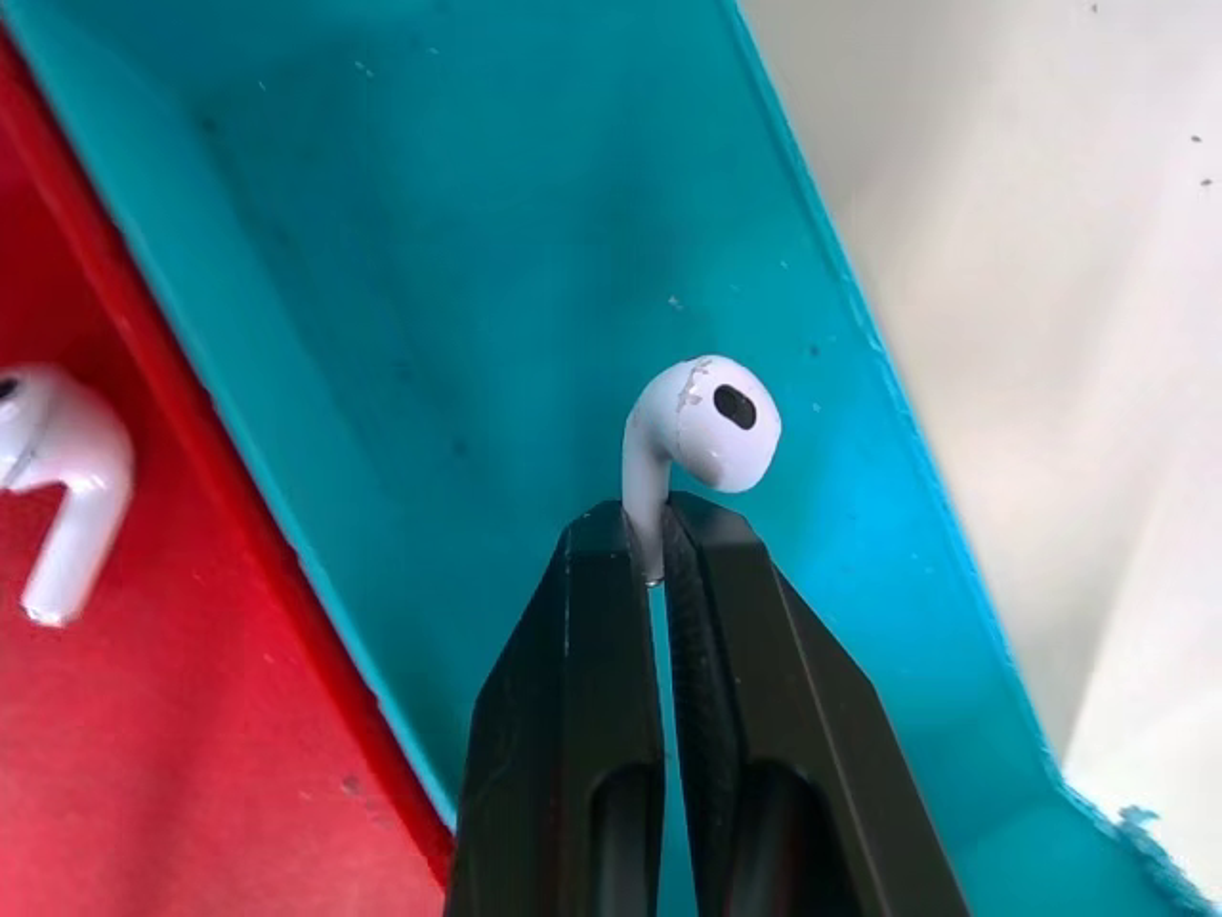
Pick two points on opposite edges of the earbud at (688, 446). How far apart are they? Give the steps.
Physical size ≈ 2.3 cm
Edges: (626, 511), (755, 379)
Size in pixels = √((755 − 626)² + (511 − 379)²) = 185 px
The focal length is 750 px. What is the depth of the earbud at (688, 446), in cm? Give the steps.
Depth = focal length × physical size / size in pixels = 750 × 2.3 / 185 = 9.3 cm
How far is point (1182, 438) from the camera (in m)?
0.154
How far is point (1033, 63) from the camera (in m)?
0.145
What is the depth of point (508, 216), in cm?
13.5
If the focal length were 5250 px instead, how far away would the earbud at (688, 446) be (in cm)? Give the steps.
Depth = focal length × physical size / size in pixels = 5250 × 2.3 / 185 = 65.3 cm
